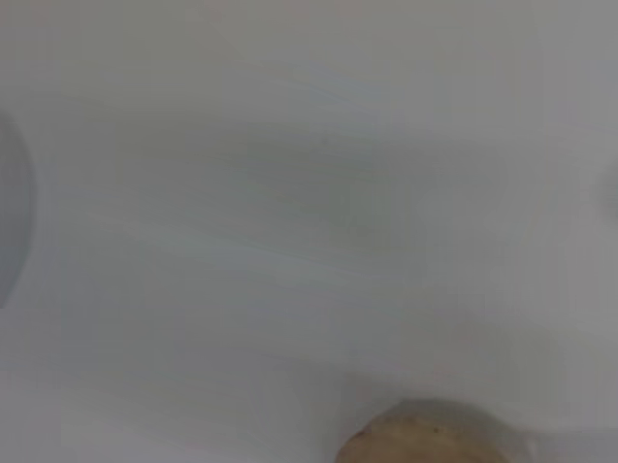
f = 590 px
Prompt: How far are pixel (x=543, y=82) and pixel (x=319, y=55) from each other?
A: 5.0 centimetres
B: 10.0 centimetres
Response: B

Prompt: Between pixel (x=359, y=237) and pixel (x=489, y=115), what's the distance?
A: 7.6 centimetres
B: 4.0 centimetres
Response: A

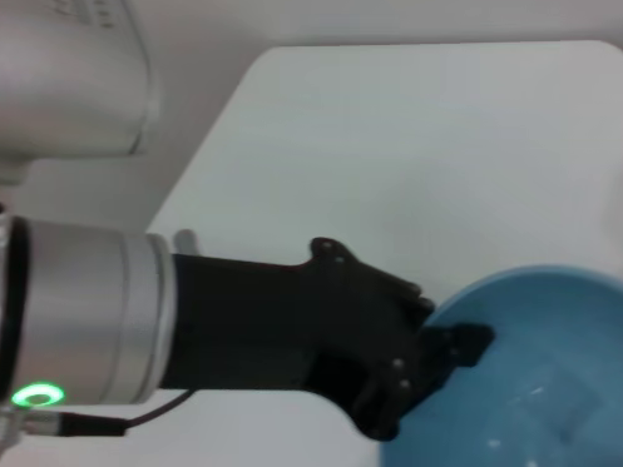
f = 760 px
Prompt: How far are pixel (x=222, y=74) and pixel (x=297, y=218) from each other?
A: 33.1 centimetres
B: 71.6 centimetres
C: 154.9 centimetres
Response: A

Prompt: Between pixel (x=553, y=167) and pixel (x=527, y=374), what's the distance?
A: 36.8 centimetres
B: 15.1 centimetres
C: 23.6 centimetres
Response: B

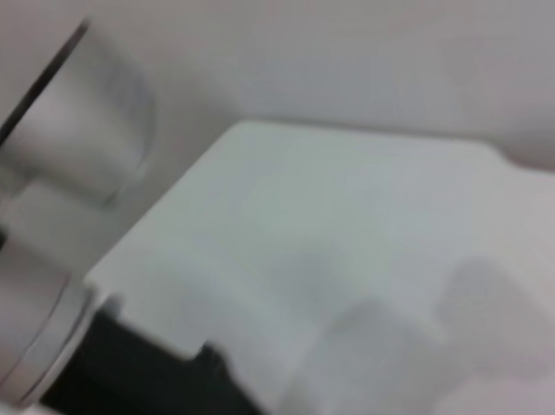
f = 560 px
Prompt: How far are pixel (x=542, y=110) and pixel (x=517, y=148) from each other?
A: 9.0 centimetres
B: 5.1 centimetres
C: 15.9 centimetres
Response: B

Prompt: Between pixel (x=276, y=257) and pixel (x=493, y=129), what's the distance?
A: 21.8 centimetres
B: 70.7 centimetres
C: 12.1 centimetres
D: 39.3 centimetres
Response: A

